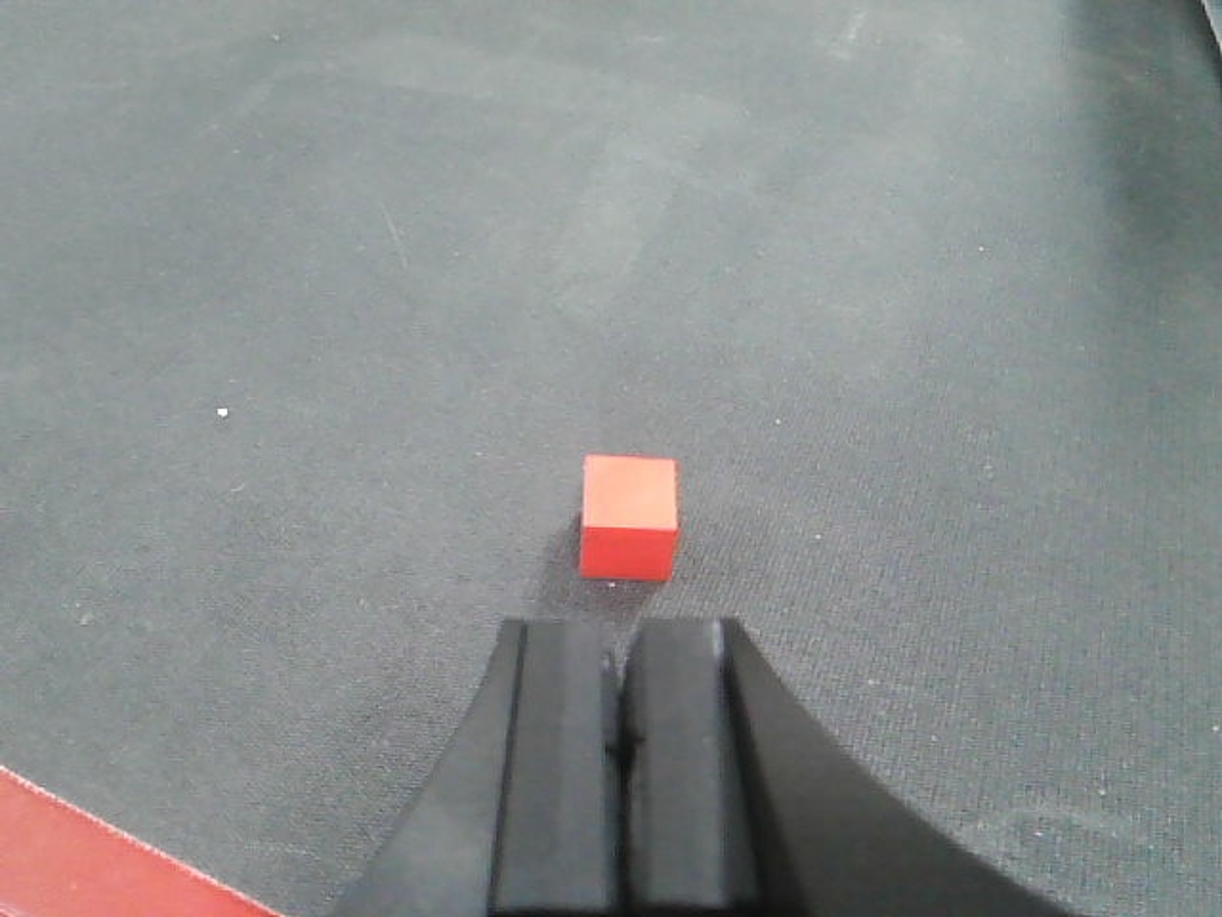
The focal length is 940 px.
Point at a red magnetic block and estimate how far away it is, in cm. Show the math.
Pixel: (629, 518)
Edges: (627, 579), (632, 454)
Apparent span = sqrt((632 - 627)^2 + (579 - 454)^2) = 125 px
Actual span ≈ 4.8 cm
Distance = focal length * actual span / apparent span = 940 * 4.8 / 125 = 36.1 cm
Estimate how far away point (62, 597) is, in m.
0.35
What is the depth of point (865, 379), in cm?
45.1
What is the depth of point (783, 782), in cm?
8.6
